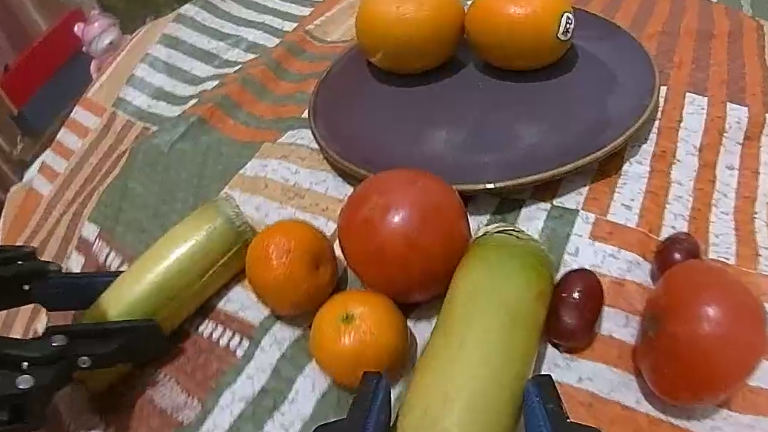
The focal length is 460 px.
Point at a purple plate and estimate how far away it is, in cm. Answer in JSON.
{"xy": [489, 121], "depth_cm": 22.7}
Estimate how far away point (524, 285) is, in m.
0.138
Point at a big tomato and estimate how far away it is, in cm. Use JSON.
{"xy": [404, 236], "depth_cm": 14.8}
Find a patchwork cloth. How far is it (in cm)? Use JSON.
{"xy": [763, 158], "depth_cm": 19.0}
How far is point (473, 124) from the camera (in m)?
0.228
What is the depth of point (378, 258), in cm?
15.1
